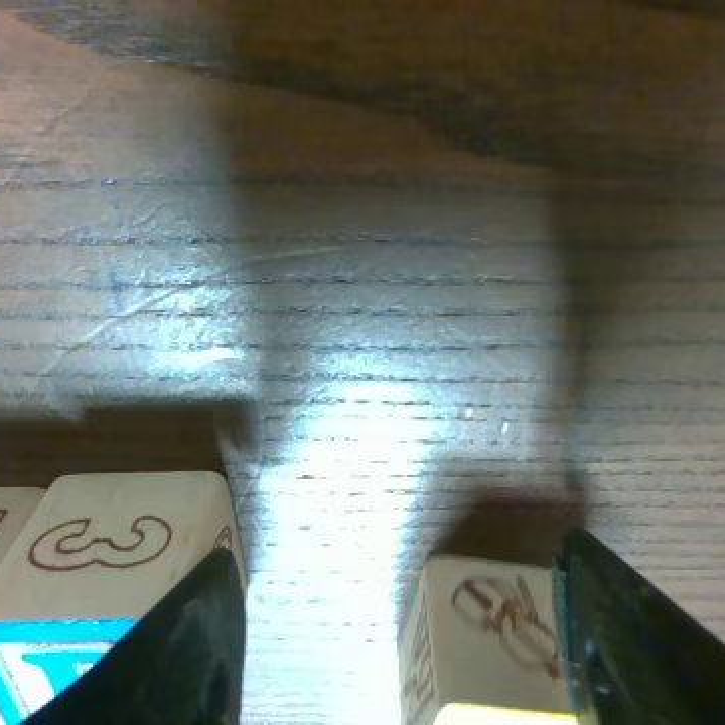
Should a person facing the camera turn right to look at the small pale wooden cube at (482, 675)?
a) yes
b) no
b
If I tell someone standing where the camera is to look right of the block at (123, 530) to find the small pale wooden cube at (482, 675), is that correct advice?
a) yes
b) no
a
